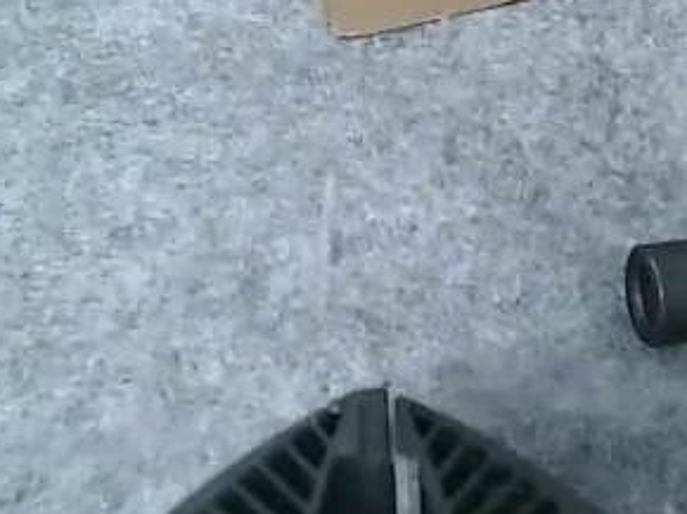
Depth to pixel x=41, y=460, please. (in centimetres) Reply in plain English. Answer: It's 18 cm away.
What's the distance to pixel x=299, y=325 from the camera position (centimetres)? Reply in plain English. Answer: Pixel x=299, y=325 sits about 19 cm away.
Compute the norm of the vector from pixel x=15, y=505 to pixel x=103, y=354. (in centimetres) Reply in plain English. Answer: The distance is about 3 cm.
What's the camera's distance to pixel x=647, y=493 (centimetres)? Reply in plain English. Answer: Approximately 17 cm.
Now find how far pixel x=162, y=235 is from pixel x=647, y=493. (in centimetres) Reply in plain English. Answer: approx 10 cm
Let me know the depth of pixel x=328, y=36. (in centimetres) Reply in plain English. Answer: Pixel x=328, y=36 sits about 22 cm away.
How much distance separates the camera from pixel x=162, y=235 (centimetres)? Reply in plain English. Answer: Its depth is about 20 cm.
